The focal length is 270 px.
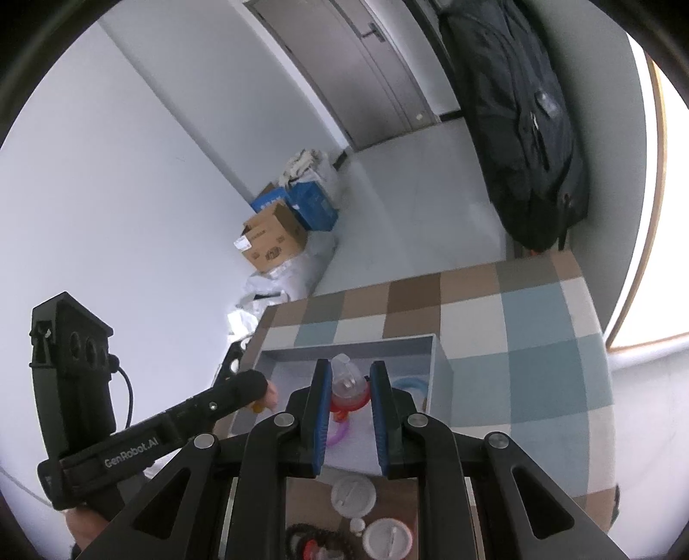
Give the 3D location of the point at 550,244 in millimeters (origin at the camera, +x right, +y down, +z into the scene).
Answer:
(340, -93, 354)

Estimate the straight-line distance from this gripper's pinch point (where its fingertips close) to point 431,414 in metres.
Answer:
0.059

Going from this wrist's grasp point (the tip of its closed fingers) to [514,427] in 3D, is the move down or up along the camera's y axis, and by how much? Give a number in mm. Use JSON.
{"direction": "down", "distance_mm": 58}

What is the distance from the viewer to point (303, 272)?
3.681 ft

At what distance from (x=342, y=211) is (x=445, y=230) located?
73.9 centimetres

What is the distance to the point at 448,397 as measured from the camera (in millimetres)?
183

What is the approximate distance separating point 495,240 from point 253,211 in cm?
117.3

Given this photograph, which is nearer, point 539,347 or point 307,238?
point 539,347

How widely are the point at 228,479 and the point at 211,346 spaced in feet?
3.755

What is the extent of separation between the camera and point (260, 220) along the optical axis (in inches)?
44.02

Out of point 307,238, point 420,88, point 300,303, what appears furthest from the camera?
point 420,88

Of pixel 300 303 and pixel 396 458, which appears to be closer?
pixel 396 458

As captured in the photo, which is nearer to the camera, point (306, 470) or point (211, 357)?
point (306, 470)

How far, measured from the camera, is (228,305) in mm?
1134

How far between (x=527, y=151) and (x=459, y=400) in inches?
12.67

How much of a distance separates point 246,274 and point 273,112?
1241mm

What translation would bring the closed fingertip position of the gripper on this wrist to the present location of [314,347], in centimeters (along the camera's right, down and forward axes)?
(-3.4, 0.6, 10.0)

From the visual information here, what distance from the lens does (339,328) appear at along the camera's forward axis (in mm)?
320

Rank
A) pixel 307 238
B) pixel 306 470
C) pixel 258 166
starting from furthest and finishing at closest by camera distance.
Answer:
pixel 258 166 → pixel 307 238 → pixel 306 470

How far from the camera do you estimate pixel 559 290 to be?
7.58 inches

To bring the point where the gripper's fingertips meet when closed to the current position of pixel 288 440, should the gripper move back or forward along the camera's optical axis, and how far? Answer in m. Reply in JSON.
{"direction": "back", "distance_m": 0.058}

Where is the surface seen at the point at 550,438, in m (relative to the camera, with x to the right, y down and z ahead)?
(0.142, 0.099, 0.130)

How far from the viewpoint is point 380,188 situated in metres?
1.507

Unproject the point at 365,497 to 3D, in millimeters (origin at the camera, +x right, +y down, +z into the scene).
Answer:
(11, 161, 172)

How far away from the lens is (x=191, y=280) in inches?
38.81

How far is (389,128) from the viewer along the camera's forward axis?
2.023 m

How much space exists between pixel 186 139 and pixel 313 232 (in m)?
0.839
